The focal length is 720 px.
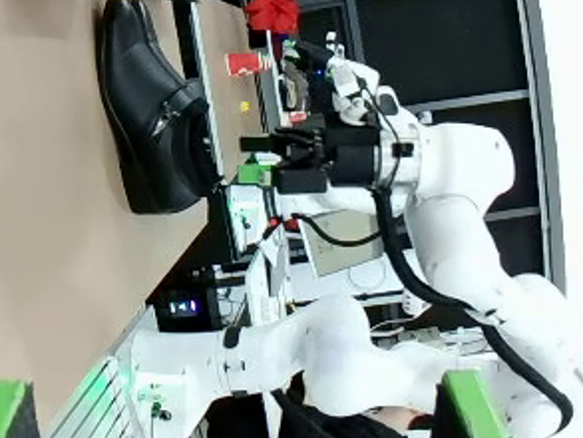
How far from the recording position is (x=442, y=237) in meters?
0.89

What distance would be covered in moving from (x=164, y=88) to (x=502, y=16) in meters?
4.47

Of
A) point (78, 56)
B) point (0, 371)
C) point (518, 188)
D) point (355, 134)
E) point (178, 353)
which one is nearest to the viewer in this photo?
point (0, 371)

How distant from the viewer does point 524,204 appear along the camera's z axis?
16.949 feet

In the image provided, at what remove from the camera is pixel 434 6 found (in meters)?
4.86

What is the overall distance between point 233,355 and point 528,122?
434.1 centimetres

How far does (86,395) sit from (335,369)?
1.263ft

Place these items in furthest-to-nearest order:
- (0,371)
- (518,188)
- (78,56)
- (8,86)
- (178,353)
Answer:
(518,188) → (178,353) → (78,56) → (8,86) → (0,371)

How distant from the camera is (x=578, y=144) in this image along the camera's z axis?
455.7 centimetres

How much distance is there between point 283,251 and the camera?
3017 mm

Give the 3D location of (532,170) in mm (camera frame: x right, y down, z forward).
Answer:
(1764, -345, 5088)

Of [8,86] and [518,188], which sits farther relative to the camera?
[518,188]

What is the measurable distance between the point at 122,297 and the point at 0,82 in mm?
309

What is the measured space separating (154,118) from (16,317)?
0.35 meters

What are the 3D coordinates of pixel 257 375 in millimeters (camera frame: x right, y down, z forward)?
(-52, 250, 1139)

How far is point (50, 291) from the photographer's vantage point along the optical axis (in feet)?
1.97

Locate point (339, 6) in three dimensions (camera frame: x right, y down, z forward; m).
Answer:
(0.350, -1.494, 4.961)

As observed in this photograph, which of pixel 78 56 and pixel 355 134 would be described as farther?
pixel 355 134

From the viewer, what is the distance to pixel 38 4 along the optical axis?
0.65 m

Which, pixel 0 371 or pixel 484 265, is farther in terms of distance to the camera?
pixel 484 265

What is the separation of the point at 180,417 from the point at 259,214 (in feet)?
4.14

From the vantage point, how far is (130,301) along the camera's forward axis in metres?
0.81

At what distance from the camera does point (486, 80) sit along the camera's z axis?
495.4cm
